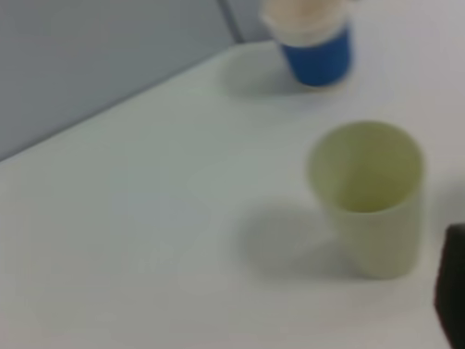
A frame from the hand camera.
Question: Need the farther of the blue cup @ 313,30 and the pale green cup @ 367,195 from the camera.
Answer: The blue cup

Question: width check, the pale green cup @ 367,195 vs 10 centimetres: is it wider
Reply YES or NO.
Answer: NO

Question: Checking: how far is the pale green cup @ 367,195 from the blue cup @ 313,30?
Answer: 15.9 centimetres

